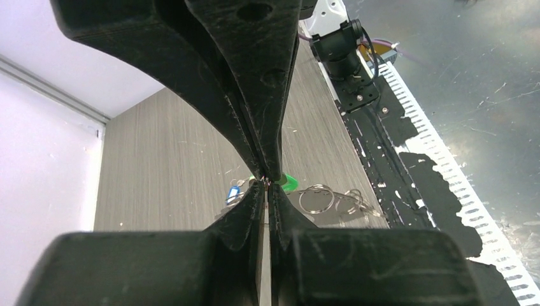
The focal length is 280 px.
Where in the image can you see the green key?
(288, 182)

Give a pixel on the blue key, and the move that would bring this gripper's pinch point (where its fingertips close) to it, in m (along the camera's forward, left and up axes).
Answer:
(233, 193), offset (0.431, 0.074, -0.064)

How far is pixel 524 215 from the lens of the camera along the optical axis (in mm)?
358

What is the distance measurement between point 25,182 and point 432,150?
0.892 metres

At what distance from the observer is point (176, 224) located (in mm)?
617

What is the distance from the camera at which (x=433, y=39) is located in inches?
20.35

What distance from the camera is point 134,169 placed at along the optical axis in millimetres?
761

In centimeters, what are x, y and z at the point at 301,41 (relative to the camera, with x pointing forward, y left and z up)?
(67.1, -7.8, 27.7)

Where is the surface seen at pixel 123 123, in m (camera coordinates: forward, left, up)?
(0.880, 0.469, 0.101)

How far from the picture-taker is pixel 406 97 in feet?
1.627

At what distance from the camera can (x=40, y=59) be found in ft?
2.405

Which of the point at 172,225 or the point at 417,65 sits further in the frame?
the point at 172,225

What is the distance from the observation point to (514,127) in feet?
1.320

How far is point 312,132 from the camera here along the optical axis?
21.87 inches

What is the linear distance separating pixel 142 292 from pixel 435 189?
470 millimetres

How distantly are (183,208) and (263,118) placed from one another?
22.50 inches

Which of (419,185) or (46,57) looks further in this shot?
(46,57)

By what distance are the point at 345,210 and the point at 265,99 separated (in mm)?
406

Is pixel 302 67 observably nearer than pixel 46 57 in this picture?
Yes
